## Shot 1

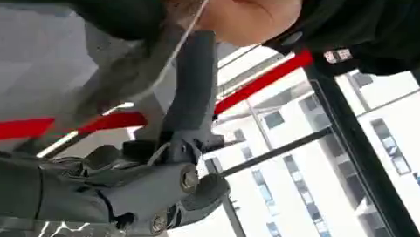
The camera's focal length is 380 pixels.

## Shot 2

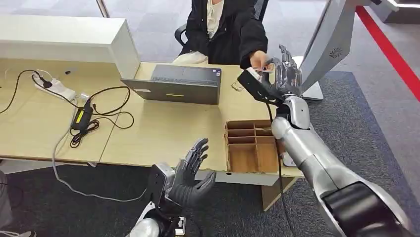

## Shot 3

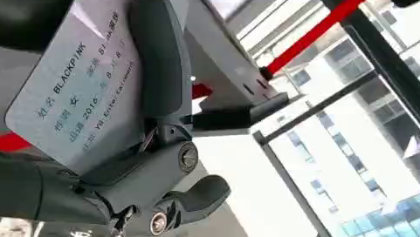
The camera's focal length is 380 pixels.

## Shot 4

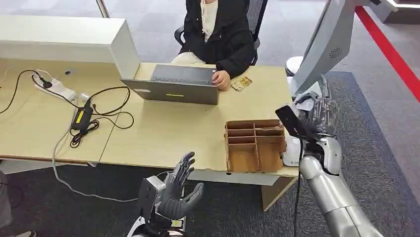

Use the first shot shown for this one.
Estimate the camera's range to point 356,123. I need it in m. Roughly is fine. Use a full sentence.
Measured from the camera, point 356,123 is 3.3 m away.
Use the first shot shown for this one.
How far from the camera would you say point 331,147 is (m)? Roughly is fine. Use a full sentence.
The distance between the lens and point 331,147 is 3.6 m.
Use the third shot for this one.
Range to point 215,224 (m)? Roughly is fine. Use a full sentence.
Point 215,224 sits 3.3 m from the camera.
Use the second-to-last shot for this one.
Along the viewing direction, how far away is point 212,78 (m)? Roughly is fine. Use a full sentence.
The camera sees point 212,78 at a depth of 1.3 m.
